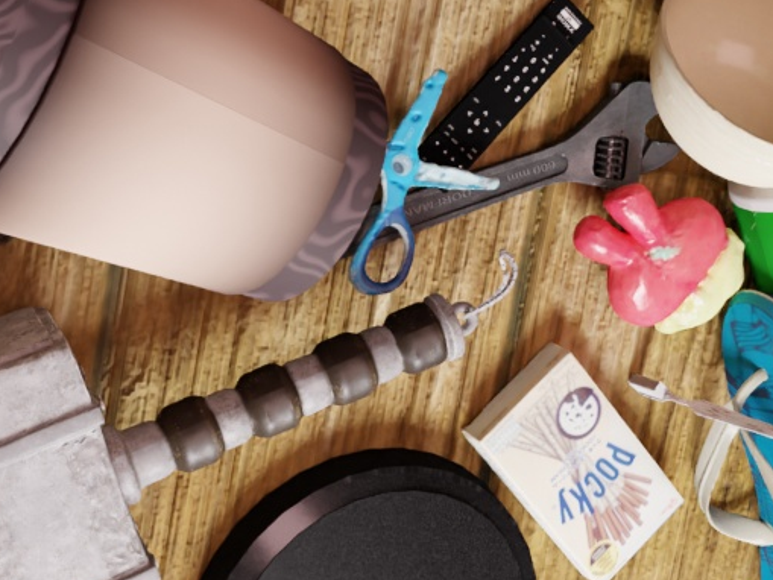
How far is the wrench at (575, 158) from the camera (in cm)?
83.0
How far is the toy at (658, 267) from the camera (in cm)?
87.9
